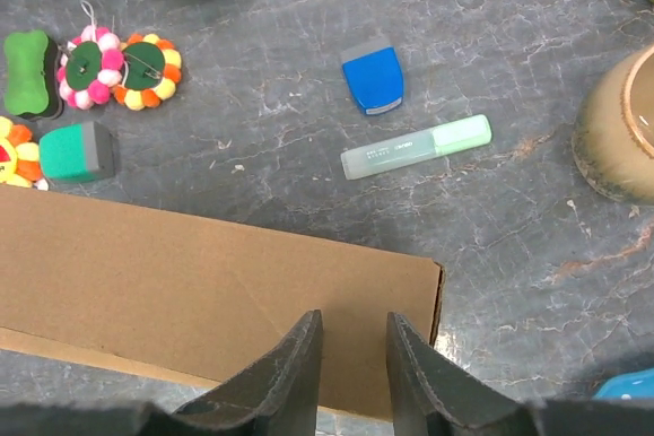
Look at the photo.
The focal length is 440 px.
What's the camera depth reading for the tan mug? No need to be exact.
about 323 mm

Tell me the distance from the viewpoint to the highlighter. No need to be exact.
about 336 mm

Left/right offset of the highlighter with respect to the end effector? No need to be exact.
right: 67 mm

